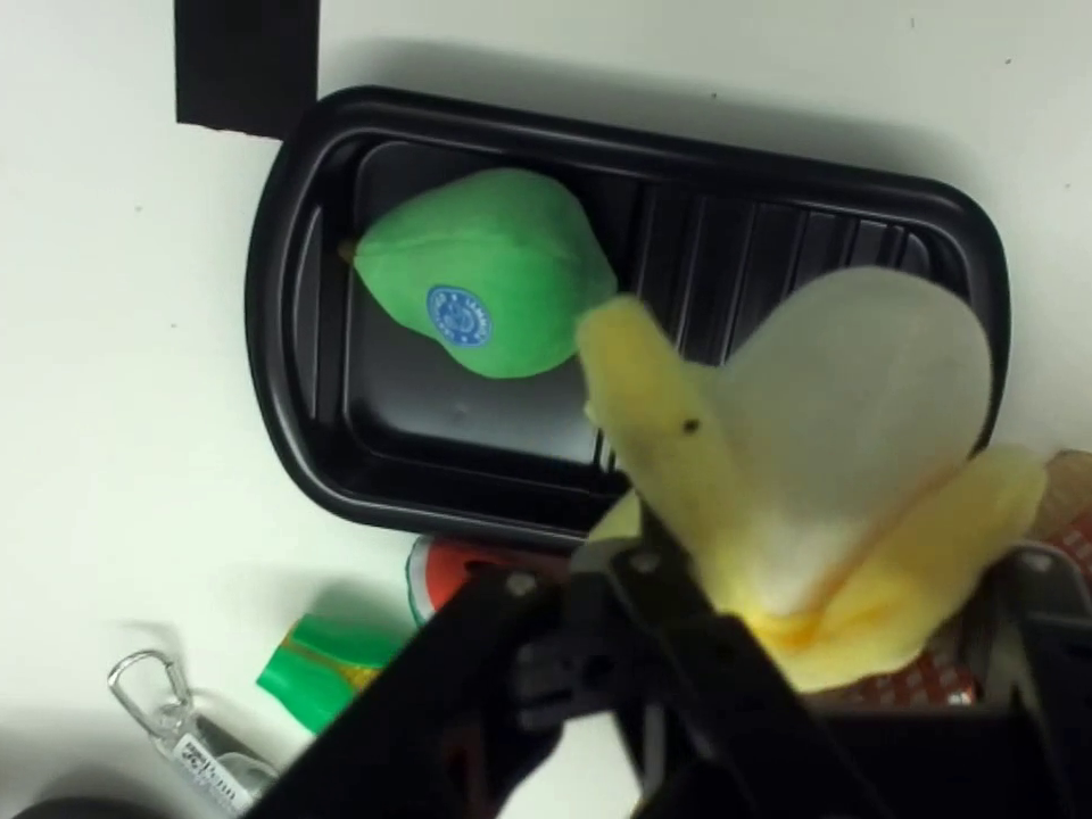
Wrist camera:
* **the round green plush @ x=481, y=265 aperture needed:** 7 cm
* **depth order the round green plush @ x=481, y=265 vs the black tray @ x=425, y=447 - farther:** the black tray
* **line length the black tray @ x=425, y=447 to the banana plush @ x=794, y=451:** 22 cm
